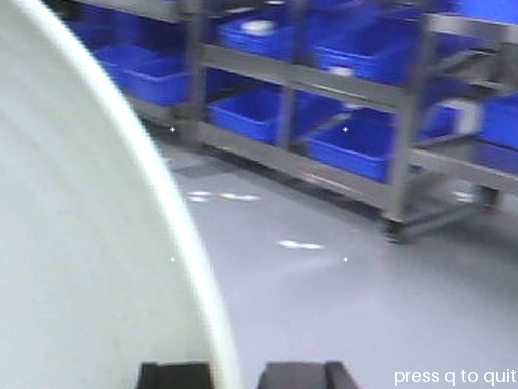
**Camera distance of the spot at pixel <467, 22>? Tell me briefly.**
Close to 7.6 feet.

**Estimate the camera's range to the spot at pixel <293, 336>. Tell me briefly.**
6.9 feet or so.

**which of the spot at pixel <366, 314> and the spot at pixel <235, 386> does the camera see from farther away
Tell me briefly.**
The spot at pixel <366, 314>.

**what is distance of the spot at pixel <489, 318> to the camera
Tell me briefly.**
7.3 feet.

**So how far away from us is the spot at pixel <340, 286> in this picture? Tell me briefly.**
Around 7.8 feet.

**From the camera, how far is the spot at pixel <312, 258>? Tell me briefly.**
Around 8.5 feet.

